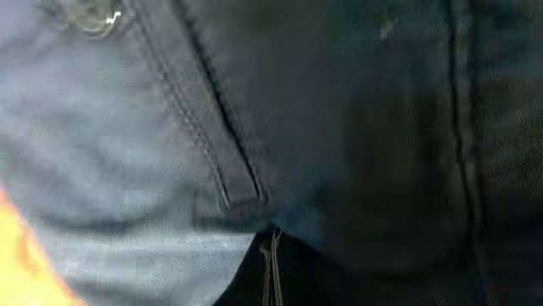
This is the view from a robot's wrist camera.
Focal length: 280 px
Question: dist the spot at pixel (26, 212) to the spot at pixel (56, 71) (centimetres)? No need to be exact. Leave out the unit.
Answer: 11

Question: Please tell me the depth of the spot at pixel (401, 119) as seen from the camera. Use centimetres. No need to be exact. Leave out the unit.
Answer: 8

Question: Which is farther away in this picture, the spot at pixel (393, 19) or the spot at pixel (56, 71)?
Answer: spot at pixel (56, 71)

Question: If you stretched a string from the spot at pixel (393, 19) straight to the spot at pixel (81, 133), how long would it be (centimetres)? No need to be exact. Leave out the unit.
Answer: 14

Question: am i right that the spot at pixel (81, 133) is further from camera than the spot at pixel (376, 45)
Answer: Yes

Question: Camera-to-spot at pixel (26, 212) range (centimetres)? No need to be exact. Leave out the unit.
Answer: 17

